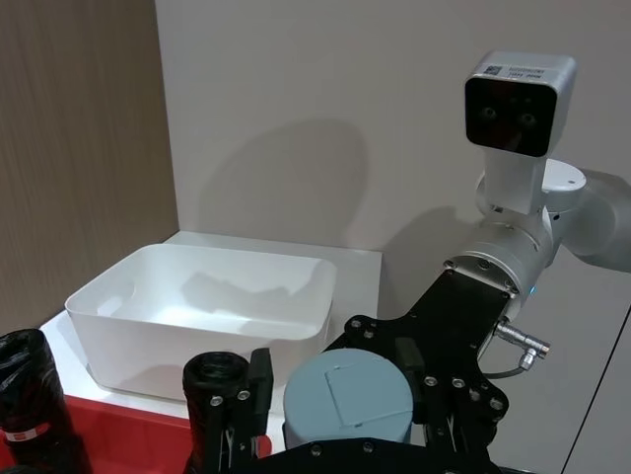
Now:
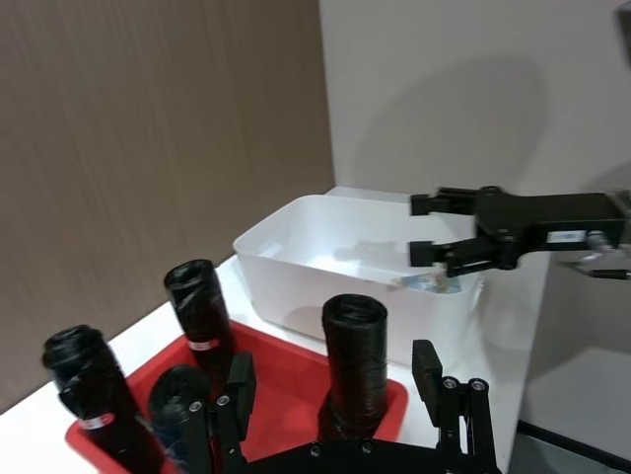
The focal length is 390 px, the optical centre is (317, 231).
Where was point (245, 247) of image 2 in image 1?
[80, 306]
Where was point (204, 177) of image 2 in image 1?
[22, 225]
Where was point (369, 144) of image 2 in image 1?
[215, 189]
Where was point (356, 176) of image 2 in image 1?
[202, 220]
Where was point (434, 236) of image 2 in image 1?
[285, 281]
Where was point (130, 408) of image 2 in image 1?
out of view
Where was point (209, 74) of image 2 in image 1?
[31, 109]
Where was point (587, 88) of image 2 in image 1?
[396, 152]
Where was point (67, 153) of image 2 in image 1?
out of view
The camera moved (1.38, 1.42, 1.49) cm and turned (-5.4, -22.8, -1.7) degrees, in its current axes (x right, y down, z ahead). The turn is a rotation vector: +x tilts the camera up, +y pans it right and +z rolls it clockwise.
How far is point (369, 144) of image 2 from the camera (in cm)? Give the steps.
In image 1: (215, 189)
Lens distortion: small
With the camera's turn undone = (215, 189) rotated by (5.4, 22.8, 1.7) degrees = (374, 152)
Parallax in y = 152 - 144 = 8 px, too small to triangulate
Estimated depth ~ 87.2 cm
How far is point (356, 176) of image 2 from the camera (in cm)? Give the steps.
In image 1: (202, 220)
Lens distortion: small
With the camera's turn undone = (202, 220) rotated by (5.4, 22.8, 1.7) degrees = (361, 183)
Parallax in y = 183 - 176 = 7 px, too small to triangulate
Estimated depth ~ 92.7 cm
